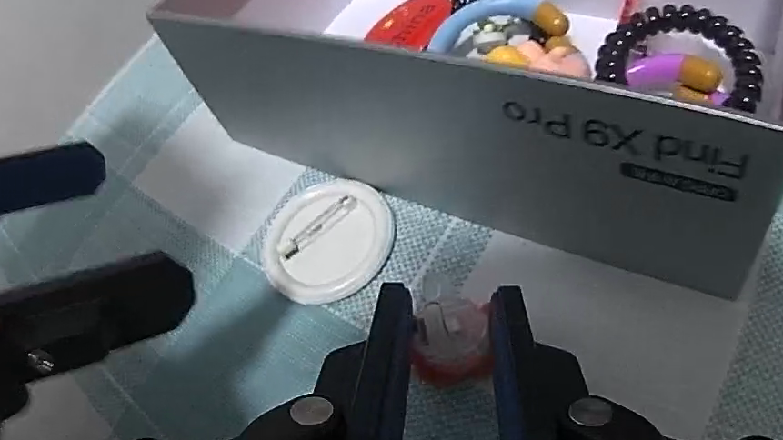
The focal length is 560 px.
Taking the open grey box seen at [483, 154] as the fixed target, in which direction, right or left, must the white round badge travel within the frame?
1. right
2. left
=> 1. right
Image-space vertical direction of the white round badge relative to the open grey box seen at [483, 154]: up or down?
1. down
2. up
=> 1. down
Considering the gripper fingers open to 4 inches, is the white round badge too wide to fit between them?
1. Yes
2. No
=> 2. No
